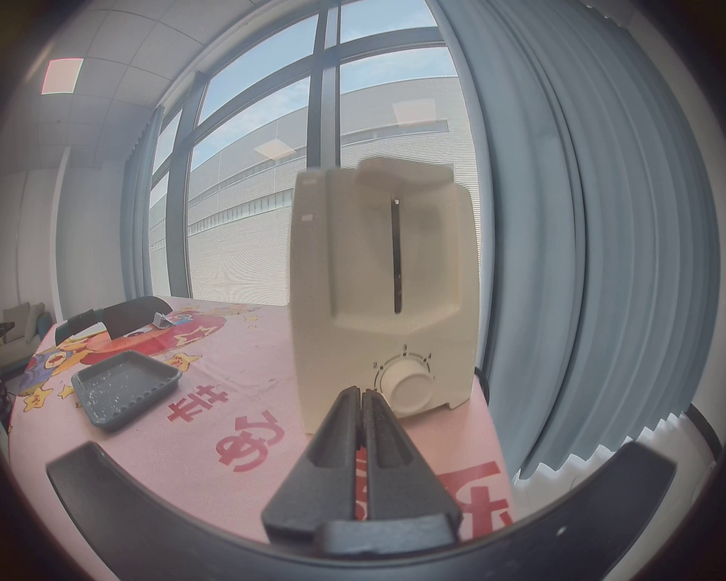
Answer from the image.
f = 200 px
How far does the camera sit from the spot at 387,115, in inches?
25.7
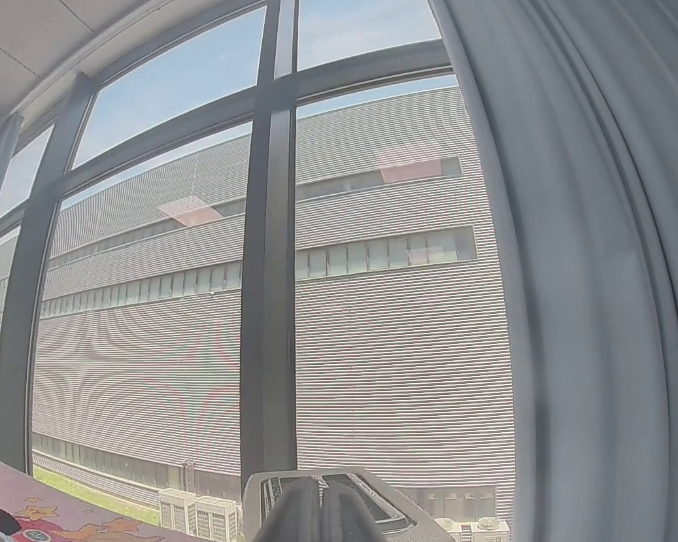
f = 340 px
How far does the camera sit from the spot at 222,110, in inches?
46.3
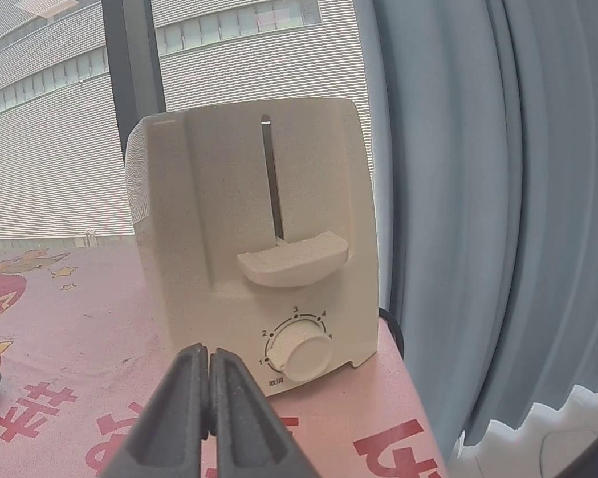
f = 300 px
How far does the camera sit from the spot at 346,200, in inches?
6.2
